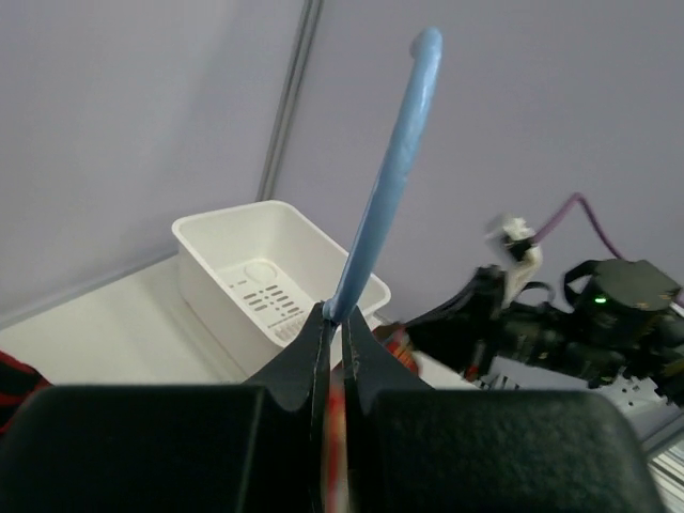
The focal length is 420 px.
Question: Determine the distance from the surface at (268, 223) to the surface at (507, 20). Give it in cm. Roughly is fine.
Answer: 59 cm

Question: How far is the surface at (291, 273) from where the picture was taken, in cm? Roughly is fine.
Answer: 95 cm

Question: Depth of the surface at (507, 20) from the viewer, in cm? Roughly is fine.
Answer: 70 cm

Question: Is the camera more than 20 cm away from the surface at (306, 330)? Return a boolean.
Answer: false

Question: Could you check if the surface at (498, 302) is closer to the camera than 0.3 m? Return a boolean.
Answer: false

